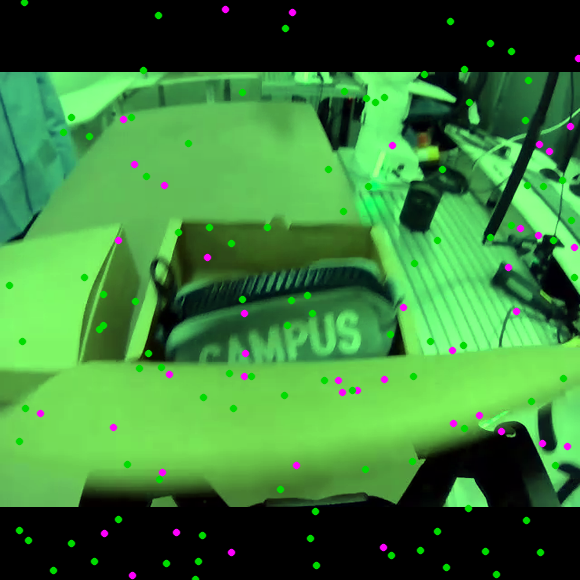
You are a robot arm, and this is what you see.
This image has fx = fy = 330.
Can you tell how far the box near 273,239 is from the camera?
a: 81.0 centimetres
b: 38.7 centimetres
b: 38.7 centimetres
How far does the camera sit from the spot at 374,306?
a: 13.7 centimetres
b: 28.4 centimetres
b: 28.4 centimetres
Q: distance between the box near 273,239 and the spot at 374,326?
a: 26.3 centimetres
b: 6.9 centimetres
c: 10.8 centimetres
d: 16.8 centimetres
d: 16.8 centimetres
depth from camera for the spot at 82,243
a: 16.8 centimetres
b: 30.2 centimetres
b: 30.2 centimetres
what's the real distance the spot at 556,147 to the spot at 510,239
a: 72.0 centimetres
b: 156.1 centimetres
b: 156.1 centimetres
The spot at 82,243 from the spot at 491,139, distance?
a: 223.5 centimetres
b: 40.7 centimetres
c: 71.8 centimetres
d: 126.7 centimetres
d: 126.7 centimetres
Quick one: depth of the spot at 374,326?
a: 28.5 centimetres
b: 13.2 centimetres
a: 28.5 centimetres
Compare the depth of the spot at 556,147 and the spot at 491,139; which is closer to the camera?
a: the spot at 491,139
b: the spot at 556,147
a: the spot at 491,139
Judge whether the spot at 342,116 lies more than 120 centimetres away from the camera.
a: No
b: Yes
b: Yes
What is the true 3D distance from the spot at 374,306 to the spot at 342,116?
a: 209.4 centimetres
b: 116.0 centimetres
a: 209.4 centimetres
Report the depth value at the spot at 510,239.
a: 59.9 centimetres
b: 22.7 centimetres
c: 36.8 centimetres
a: 59.9 centimetres
